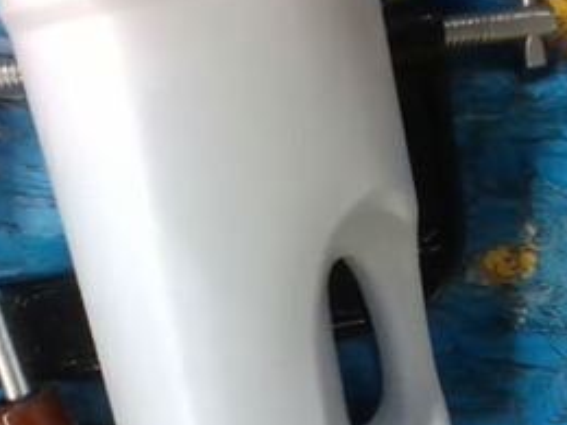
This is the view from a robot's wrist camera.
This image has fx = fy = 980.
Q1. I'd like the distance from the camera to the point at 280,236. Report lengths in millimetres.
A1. 317

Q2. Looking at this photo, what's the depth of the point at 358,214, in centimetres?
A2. 32.9

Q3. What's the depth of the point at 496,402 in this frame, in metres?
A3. 0.423

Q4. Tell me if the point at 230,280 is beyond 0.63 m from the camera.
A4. no

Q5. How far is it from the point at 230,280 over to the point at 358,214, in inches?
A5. 1.9

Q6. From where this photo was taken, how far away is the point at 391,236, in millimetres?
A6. 353

